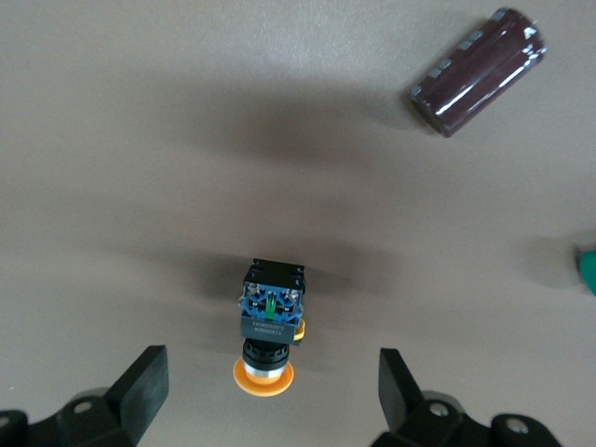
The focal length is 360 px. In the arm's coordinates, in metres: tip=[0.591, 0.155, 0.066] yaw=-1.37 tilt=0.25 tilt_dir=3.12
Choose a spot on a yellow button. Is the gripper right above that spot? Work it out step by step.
Yellow button: at (267, 336)
Going straight down, the gripper lands at: (284, 303)
Offset right in the image ≈ -0.011 m
Offset up in the image ≈ -0.022 m
Image right, in the arm's axes = (cos(yaw), sin(yaw)) = (cos(-1.37), sin(-1.37)) = (0.199, -0.980)
Image up, in the arm's axes = (-sin(yaw), cos(yaw)) = (0.980, 0.199)
Move = offset right × image right + offset up × image up = -0.011 × (0.199, -0.980) + (-0.022) × (0.980, 0.199) = (-0.024, 0.006) m
New position = tip + move = (0.591, 0.155) + (-0.024, 0.006) = (0.567, 0.161) m
Length of the move = √((-0.024)² + 0.006²) = 0.025 m
Lined up (within 0.02 m)? 0.025 ≥ 0.02, so no
